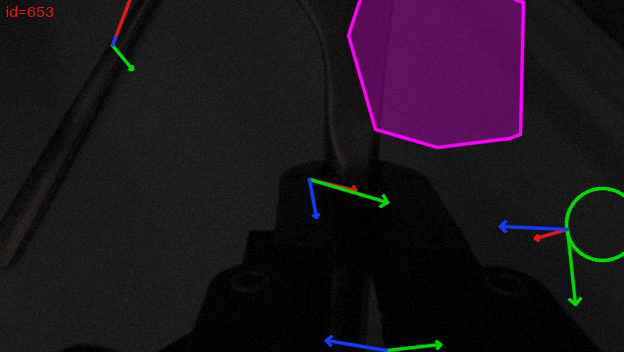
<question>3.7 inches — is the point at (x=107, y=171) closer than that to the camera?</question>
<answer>No.</answer>
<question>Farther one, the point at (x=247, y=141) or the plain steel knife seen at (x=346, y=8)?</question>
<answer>point at (x=247, y=141)</answer>
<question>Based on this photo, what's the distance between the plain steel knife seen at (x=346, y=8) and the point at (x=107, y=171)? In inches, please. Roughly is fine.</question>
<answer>5</answer>
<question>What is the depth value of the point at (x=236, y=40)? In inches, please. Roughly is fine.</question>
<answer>7</answer>
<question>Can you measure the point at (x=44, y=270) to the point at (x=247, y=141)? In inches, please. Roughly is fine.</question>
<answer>3</answer>
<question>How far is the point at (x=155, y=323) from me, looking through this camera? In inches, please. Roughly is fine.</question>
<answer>6</answer>
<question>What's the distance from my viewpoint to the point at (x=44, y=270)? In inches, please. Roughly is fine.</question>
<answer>7</answer>
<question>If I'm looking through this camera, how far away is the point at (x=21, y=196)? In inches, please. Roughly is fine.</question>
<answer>7</answer>
